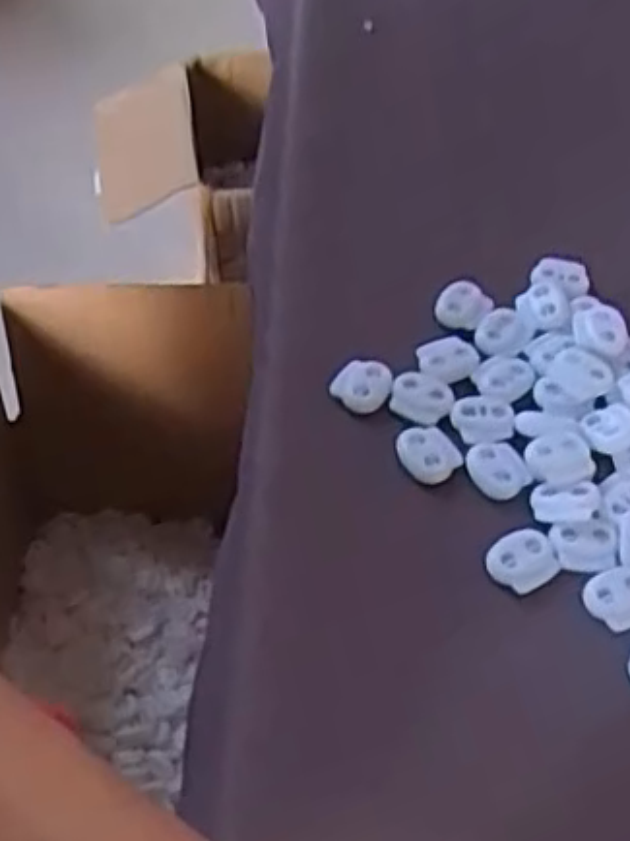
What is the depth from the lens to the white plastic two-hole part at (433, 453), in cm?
37.4
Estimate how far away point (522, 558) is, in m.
0.347
